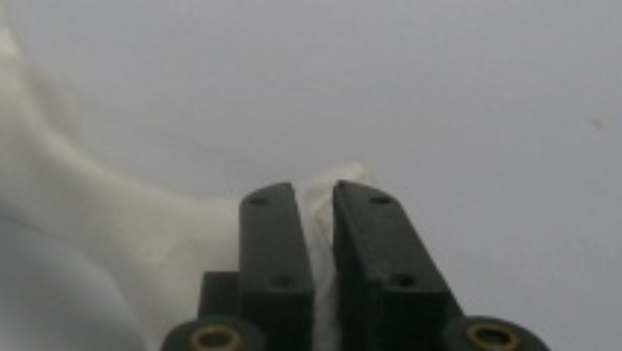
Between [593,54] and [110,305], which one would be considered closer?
[110,305]

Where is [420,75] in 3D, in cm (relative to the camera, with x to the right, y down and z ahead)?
(3.9, -3.6, 23.8)

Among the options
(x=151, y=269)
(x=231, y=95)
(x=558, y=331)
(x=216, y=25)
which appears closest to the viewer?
(x=151, y=269)

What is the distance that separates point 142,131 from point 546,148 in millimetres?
135

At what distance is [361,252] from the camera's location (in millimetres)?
86

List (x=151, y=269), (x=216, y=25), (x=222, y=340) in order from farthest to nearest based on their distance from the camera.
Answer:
(x=216, y=25)
(x=151, y=269)
(x=222, y=340)

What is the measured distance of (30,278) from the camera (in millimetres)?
176

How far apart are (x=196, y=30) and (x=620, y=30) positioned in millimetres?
164

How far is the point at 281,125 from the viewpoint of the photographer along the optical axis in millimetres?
218

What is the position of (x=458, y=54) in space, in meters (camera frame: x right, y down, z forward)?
(0.054, -0.045, 0.246)

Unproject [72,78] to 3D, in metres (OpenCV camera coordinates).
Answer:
(-0.085, -0.035, 0.223)

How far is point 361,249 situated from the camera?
0.086 meters

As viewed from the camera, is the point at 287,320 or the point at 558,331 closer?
the point at 287,320

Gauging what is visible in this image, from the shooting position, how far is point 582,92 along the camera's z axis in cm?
23.8

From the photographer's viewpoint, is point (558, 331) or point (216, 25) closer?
point (558, 331)

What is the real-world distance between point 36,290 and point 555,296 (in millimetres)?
147

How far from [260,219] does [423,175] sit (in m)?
0.122

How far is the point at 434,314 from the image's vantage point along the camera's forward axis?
3.08 inches

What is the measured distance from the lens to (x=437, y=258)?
19.1 centimetres

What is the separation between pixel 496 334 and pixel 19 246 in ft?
0.496

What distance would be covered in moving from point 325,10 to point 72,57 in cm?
9.9

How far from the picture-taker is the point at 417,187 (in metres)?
0.207

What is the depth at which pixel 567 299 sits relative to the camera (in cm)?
18.7
